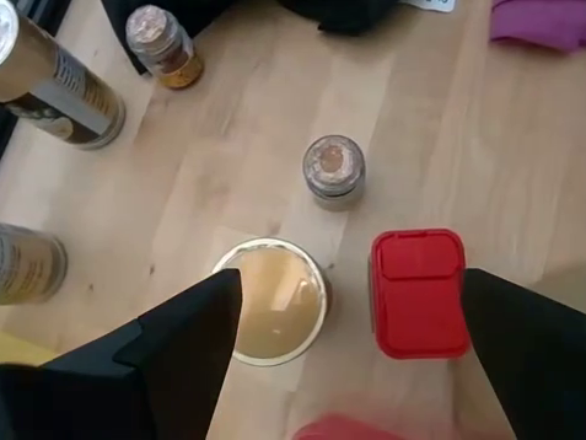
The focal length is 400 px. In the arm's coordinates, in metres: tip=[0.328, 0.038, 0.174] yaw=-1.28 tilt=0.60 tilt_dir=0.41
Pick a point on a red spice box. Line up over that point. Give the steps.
Red spice box: pixel (418, 294)
Going straight down, the gripper lands at: (347, 310)
Gap right in the picture ≈ 0.036 m
Gap up in the picture ≈ 0.005 m
Picture right, in the arm's axes = (cos(yaw), sin(yaw)) = (cos(-1.28), sin(-1.28)) = (0.287, -0.958)
Picture up, in the arm's axes = (-sin(yaw), cos(yaw)) = (0.958, 0.287)
Move = gap right · picture right + gap up · picture up = 0.036 · (0.287, -0.958) + 0.005 · (0.958, 0.287) = (0.015, -0.033) m
New position = tip + move = (0.328, 0.038) + (0.015, -0.033) = (0.343, 0.005) m
Distance to move = √(0.015² + (-0.033)²) = 0.036 m
Lined up before the move (within 0.02 m)? 0.036 ≥ 0.02, so no
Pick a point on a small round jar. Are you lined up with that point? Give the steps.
Small round jar: pixel (334, 170)
Going straight down, the gripper lands at: (347, 310)
Gap right in the picture ≈ -0.007 m
Gap up in the picture ≈ 0.082 m
Picture right, in the arm's axes = (cos(yaw), sin(yaw)) = (cos(-1.28), sin(-1.28)) = (0.287, -0.958)
Picture up, in the arm's axes = (-sin(yaw), cos(yaw)) = (0.958, 0.287)
Move = gap right · picture right + gap up · picture up = -0.007 · (0.287, -0.958) + 0.082 · (0.958, 0.287) = (0.077, 0.030) m
New position = tip + move = (0.328, 0.038) + (0.077, 0.030) = (0.405, 0.068) m
Distance to move = √(0.077² + 0.030²) = 0.083 m
Lined up (within 0.02 m)? 0.083 ≥ 0.02, so no
